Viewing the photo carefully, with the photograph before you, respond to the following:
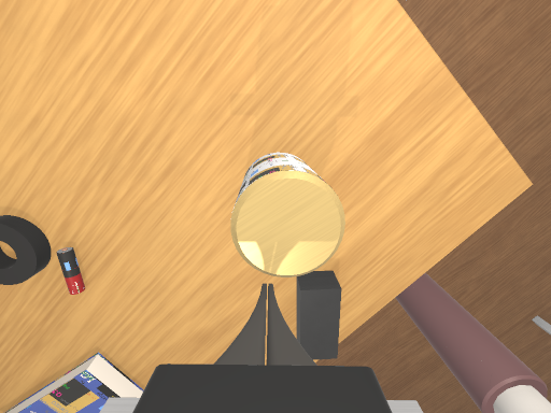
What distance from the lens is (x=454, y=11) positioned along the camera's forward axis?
845 millimetres

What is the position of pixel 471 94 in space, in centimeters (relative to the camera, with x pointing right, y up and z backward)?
(69.5, 39.8, -92.5)

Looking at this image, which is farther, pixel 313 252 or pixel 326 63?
pixel 326 63

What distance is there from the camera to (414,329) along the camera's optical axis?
123.7cm

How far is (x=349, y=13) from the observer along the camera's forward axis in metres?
0.225

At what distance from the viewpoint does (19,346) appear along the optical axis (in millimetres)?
314

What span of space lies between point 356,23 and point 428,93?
9.3cm

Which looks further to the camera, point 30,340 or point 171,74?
point 30,340

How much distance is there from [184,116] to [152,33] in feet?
0.229

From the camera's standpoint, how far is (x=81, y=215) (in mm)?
268

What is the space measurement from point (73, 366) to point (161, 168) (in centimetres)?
28.4

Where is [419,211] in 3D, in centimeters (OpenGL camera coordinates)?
(15.6, -0.5, -28.4)

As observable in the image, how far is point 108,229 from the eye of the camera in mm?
274

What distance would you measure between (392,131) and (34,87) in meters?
0.330

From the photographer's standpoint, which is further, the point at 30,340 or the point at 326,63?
the point at 30,340

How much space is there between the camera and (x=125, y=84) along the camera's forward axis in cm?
23.4

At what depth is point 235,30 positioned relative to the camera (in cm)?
22.5
